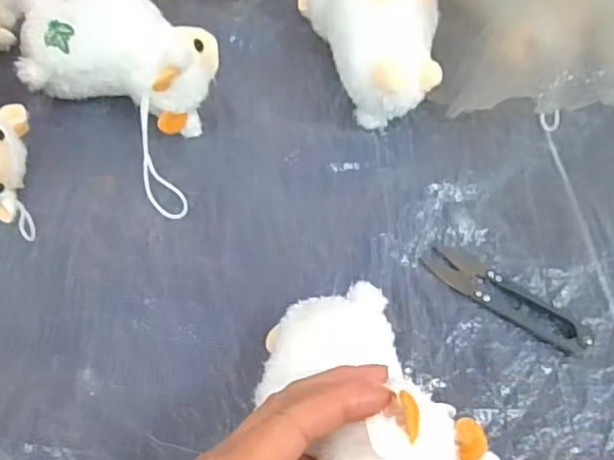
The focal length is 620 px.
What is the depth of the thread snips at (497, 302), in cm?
36.5
